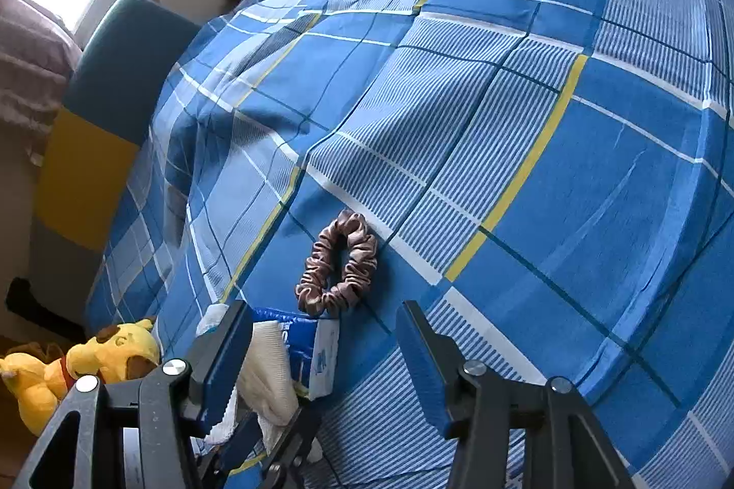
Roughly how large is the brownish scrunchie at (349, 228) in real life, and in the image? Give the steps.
Actual span ≈ 6.4 cm
Opposite edges: (322, 312), (360, 214)
Apparent span = √((360 − 322)² + (312 − 214)²) = 105 px
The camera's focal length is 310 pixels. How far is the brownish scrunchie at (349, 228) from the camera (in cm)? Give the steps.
Depth = focal length × actual span ÷ apparent span = 310 × 6.4 ÷ 105 = 18.9 cm
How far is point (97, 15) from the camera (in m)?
0.702
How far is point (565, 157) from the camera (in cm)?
12.4
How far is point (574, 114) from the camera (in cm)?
12.2
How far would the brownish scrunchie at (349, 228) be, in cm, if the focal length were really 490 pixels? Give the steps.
Depth = focal length × actual span ÷ apparent span = 490 × 6.4 ÷ 105 = 29.9 cm
